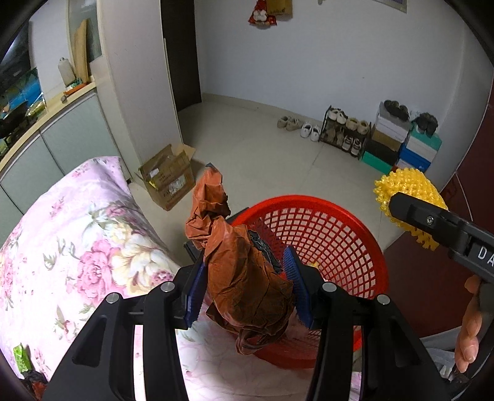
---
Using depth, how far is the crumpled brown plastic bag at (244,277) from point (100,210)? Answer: ~23.3 cm.
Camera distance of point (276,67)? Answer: ~142.9 cm.
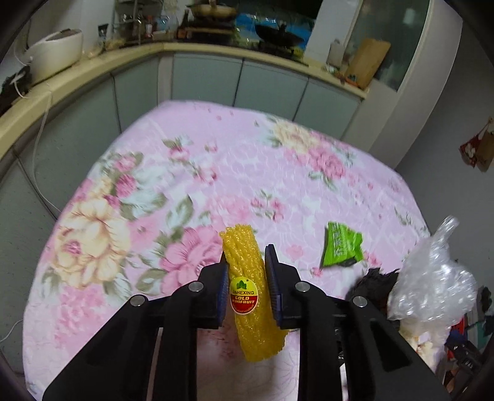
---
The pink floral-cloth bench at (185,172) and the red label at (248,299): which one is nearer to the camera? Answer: The red label.
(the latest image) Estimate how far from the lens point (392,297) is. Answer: ~10.0 cm.
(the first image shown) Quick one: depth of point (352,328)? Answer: ~4.7 cm.
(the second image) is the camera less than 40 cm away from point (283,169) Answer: Yes.
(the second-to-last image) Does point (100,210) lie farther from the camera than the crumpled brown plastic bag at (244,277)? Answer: Yes.
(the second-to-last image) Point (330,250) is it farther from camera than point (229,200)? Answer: No.
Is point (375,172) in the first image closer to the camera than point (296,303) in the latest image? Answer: No.
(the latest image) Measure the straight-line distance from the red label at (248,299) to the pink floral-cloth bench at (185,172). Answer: ~18.0 cm.
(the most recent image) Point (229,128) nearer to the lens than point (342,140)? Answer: Yes.
